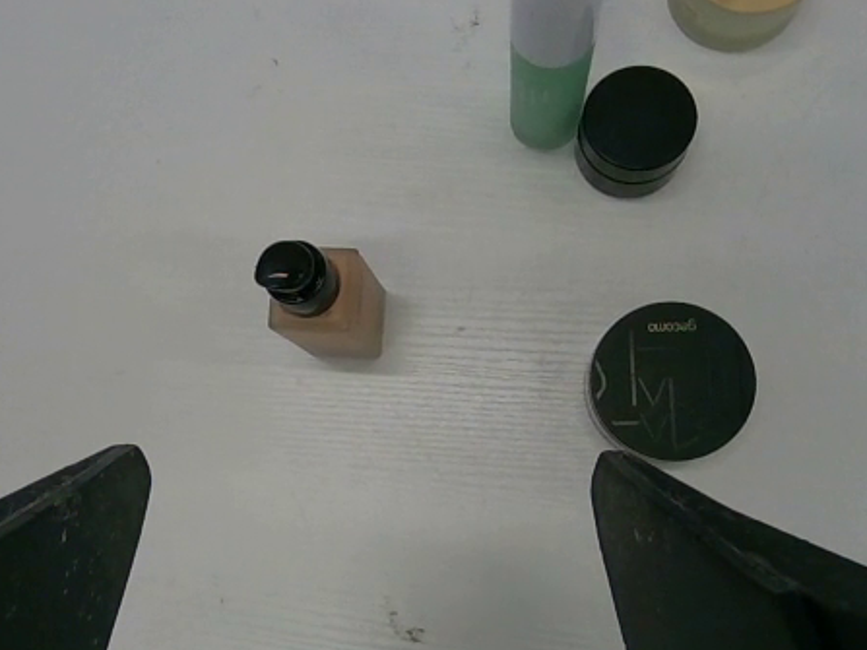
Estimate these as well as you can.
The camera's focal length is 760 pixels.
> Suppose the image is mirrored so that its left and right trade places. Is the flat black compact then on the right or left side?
left
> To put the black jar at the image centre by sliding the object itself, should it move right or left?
left
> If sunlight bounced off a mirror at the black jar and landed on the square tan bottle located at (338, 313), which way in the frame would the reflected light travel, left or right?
left
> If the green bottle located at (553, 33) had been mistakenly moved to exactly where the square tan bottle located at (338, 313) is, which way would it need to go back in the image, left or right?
right
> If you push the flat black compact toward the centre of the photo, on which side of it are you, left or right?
right
